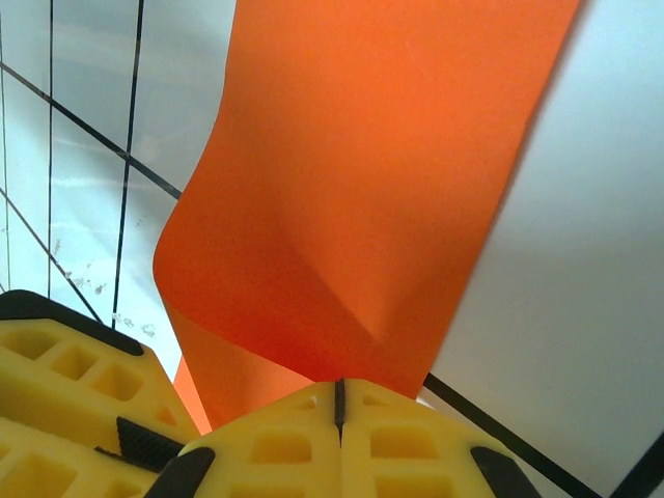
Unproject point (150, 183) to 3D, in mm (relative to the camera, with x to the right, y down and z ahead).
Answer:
(-76, -29, 171)

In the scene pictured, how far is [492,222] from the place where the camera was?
82mm

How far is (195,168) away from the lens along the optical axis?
146 millimetres

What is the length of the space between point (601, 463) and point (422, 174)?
6.6cm

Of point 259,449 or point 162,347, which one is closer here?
point 259,449

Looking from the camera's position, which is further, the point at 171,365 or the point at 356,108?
the point at 171,365

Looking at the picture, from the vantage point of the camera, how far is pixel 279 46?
0.112 meters

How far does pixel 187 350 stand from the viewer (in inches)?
6.37

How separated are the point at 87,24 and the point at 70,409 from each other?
183 millimetres

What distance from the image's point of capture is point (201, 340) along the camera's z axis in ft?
0.509

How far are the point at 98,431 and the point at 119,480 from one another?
0.057ft

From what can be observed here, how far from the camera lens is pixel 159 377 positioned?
0.109 metres

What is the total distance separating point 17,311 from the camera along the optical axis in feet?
0.349

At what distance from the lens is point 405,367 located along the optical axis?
0.100 meters

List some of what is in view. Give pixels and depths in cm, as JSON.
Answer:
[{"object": "paper", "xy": [374, 188], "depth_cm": 9.9}]

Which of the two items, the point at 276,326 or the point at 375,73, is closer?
the point at 375,73

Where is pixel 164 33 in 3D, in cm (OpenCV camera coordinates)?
(-6.2, -8.1, 15.0)
